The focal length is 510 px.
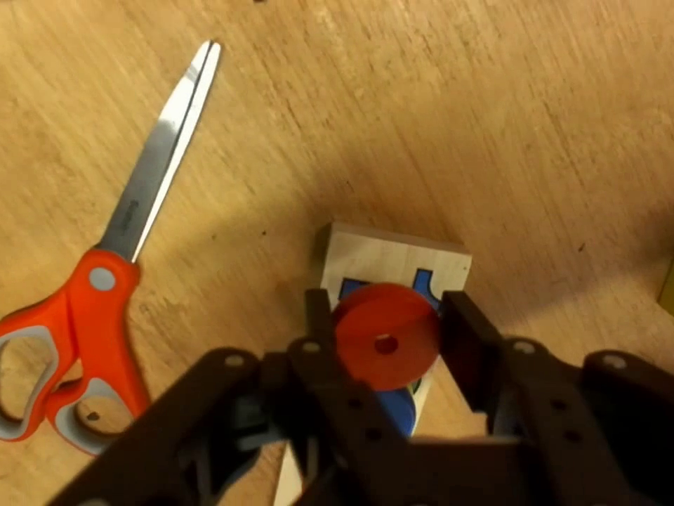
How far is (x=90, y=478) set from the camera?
3.17 inches

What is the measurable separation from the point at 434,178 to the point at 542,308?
7.3cm

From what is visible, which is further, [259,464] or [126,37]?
[259,464]

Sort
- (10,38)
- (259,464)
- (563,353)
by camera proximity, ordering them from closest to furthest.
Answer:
(10,38) < (563,353) < (259,464)

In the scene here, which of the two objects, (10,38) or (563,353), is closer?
(10,38)

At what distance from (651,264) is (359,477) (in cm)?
18.1

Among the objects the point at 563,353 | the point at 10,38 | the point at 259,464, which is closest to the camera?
the point at 10,38

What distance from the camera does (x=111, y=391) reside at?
0.22 m

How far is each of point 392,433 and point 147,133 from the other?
0.475ft

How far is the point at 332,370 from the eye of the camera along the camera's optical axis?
0.382 ft

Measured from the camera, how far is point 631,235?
0.675ft

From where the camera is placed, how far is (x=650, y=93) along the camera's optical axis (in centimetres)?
18.5

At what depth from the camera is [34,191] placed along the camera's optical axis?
193 millimetres

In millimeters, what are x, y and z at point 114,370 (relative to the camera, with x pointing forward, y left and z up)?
(214, 96, -51)

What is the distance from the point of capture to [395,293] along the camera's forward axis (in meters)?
0.16

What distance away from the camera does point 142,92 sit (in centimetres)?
18.0

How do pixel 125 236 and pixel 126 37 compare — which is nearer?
pixel 126 37

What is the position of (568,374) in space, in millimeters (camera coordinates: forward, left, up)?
(127, -55, -29)

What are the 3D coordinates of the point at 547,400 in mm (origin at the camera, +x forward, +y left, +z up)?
(102, -40, -28)

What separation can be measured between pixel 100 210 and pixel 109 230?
0.039 ft

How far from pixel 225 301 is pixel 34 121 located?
0.328ft

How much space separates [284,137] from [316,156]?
0.045 ft

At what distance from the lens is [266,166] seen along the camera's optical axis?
7.55 inches
